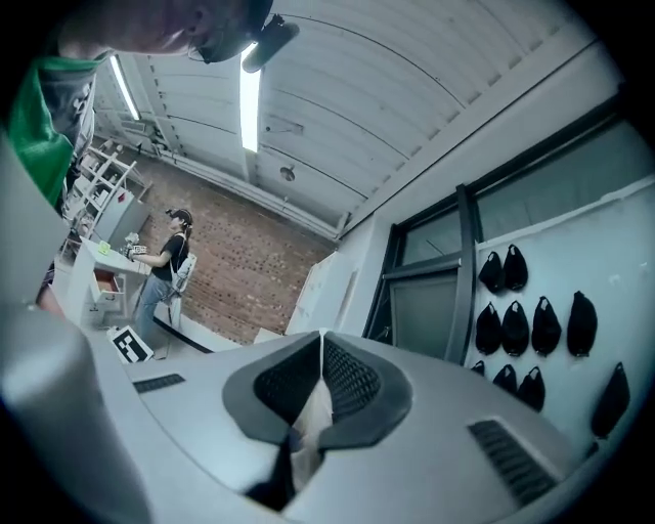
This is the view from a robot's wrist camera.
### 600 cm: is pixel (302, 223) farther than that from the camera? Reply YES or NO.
NO

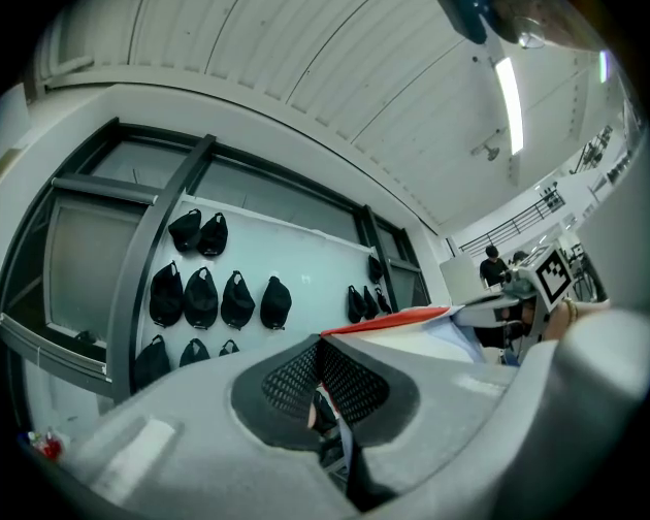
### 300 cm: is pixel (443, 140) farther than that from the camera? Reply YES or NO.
NO

